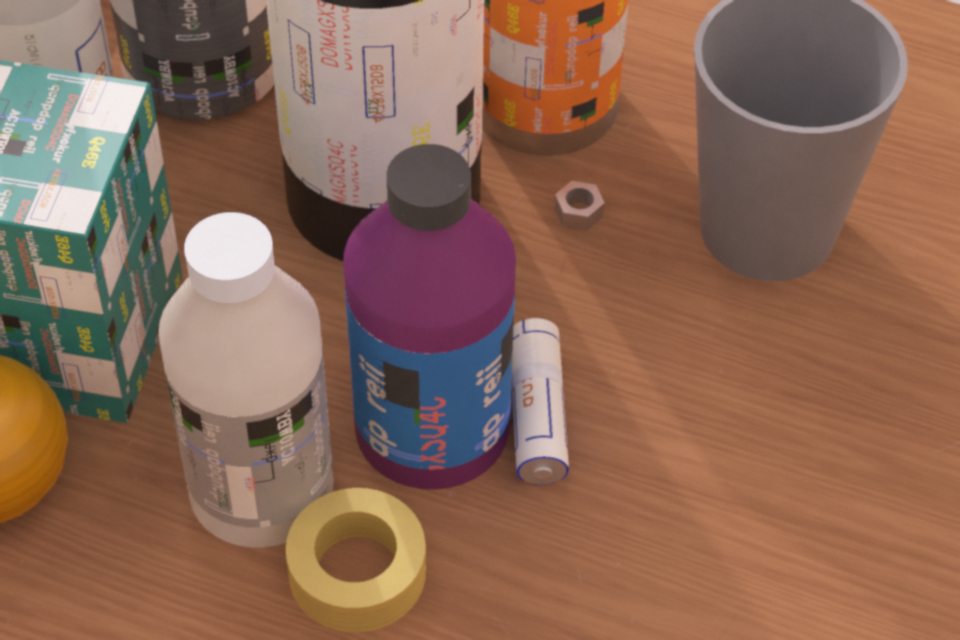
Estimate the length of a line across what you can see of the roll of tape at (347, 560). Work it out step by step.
Actual span ~ 5.3 cm
Edge pixels: (287, 560), (425, 560)
Span in the image = 425 - 287 = 138 px
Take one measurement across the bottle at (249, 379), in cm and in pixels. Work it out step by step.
Actual span ~ 5.7 cm
Edge pixels: (168, 387), (324, 372)
Span in the image = sqrt((324 - 168)**2 + (387 - 372)**2) = 157 px
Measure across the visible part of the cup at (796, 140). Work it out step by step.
Actual span ~ 7.5 cm
Edge pixels: (697, 140), (879, 140)
Span in the image = 879 - 697 = 182 px
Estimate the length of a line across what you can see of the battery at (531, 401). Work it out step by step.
Actual span ~ 2.0 cm
Edge pixels: (513, 403), (563, 400)
Span in the image = sqrt((563 - 513)**2 + (403 - 400)**2) = 50 px
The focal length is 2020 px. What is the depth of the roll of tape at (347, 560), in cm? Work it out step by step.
Distance = focal length * actual span / span in the image = 2020 * 5.3 / 138 = 77.6 cm
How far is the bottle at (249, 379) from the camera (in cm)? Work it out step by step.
Distance = focal length * actual span / span in the image = 2020 * 5.7 / 157 = 73.3 cm
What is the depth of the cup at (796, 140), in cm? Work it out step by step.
Distance = focal length * actual span / span in the image = 2020 * 7.5 / 182 = 83.2 cm
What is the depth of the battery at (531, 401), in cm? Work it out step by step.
Distance = focal length * actual span / span in the image = 2020 * 2.0 / 50 = 80.8 cm
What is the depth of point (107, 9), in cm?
98.6
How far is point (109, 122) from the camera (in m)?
0.77
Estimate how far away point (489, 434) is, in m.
0.80
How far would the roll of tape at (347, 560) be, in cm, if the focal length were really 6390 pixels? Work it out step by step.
Distance = focal length * actual span / span in the image = 6390 * 5.3 / 138 = 245.4 cm
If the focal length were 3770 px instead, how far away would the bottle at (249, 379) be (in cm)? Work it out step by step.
Distance = focal length * actual span / span in the image = 3770 * 5.7 / 157 = 136.9 cm
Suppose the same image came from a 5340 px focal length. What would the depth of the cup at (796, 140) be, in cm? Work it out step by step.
Distance = focal length * actual span / span in the image = 5340 * 7.5 / 182 = 220.1 cm
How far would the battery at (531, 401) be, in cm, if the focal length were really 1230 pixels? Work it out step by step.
Distance = focal length * actual span / span in the image = 1230 * 2.0 / 50 = 49.2 cm
